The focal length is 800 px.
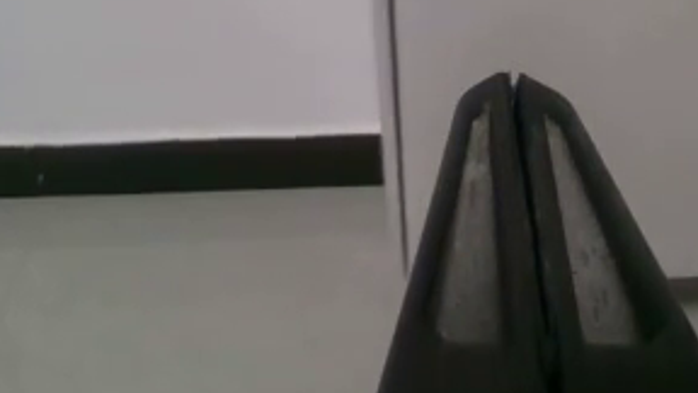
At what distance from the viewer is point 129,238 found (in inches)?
39.95

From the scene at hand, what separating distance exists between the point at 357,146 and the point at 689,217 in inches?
17.61

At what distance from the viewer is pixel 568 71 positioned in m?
0.55

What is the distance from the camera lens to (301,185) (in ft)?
3.40

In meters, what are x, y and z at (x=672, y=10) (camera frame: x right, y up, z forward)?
(0.221, 0.127, 0.517)

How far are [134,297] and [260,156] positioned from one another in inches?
8.59

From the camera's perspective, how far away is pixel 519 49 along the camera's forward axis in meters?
0.54

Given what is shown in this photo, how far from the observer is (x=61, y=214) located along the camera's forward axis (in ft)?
3.45

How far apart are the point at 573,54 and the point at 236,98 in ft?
1.70

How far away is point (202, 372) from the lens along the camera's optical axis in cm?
88.2

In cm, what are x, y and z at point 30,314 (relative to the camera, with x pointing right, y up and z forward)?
(-35.3, -12.9, 95.8)

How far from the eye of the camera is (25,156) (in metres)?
1.03

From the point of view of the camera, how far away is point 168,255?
99.1 cm

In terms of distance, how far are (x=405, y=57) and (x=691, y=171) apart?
0.857ft

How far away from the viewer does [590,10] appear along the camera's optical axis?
0.52m

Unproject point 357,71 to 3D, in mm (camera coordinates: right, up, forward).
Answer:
(11, 145, 920)

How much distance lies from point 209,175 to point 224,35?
202 mm
